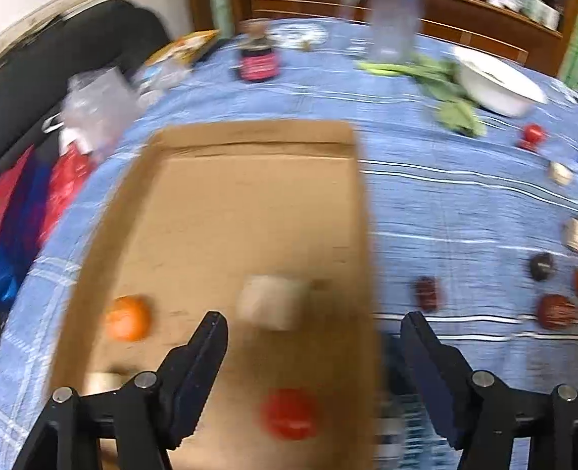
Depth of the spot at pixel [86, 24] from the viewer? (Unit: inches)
Roughly 29.0 in from the viewpoint.
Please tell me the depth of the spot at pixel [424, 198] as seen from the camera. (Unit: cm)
26.0 cm from the camera.
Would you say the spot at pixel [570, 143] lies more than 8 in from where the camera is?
yes
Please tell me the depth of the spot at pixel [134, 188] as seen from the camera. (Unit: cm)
The spot at pixel [134, 188] sits about 26.1 cm away.
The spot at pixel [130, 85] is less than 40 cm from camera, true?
no
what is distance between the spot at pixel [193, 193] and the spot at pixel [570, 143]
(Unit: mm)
Roughly 518 mm.
